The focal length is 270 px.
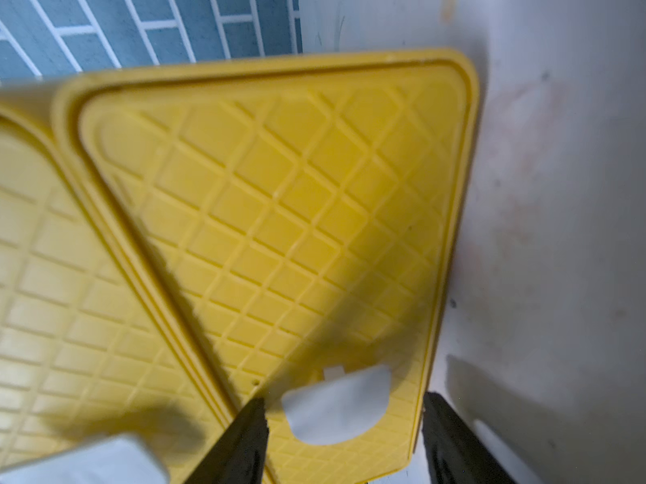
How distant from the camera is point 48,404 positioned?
0.07 metres

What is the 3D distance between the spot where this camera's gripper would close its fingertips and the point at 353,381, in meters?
0.02

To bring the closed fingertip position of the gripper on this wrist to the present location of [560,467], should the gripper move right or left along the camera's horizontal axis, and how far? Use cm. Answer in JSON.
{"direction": "right", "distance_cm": 4.3}

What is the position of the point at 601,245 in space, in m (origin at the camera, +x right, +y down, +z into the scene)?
(0.043, 0.000, 0.039)

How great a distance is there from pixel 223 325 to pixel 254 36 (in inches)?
15.54

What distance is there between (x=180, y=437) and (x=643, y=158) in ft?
0.40

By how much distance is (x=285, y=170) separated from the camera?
6.0cm

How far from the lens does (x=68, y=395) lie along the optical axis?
0.243 feet

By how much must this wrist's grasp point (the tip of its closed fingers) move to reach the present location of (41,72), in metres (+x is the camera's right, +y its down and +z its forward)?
(-0.369, -0.258, 0.287)

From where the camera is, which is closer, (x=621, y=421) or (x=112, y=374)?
(x=621, y=421)

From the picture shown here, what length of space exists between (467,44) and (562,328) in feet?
0.19

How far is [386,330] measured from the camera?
0.09 m

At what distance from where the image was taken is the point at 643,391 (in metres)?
0.04

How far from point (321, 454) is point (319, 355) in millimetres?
58

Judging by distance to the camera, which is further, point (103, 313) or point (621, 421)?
point (103, 313)

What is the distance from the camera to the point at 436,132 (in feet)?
0.20

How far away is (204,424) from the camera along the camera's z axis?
0.09m

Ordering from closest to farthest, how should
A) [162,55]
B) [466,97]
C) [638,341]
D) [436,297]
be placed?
1. [638,341]
2. [466,97]
3. [436,297]
4. [162,55]

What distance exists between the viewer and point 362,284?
0.08 meters

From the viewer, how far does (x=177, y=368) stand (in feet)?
0.25

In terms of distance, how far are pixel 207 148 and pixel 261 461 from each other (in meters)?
0.09

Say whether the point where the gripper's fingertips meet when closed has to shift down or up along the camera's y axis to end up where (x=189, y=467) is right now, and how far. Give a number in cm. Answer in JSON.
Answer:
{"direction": "down", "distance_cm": 1.9}

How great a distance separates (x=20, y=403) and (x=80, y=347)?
2.3cm

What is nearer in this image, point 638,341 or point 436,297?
point 638,341

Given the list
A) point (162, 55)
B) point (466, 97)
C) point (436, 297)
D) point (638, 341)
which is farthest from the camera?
point (162, 55)

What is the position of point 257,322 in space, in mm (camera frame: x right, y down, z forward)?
(-18, 21, 75)

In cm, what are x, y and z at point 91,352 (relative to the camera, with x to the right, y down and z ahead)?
(-5.8, 2.6, 7.0)
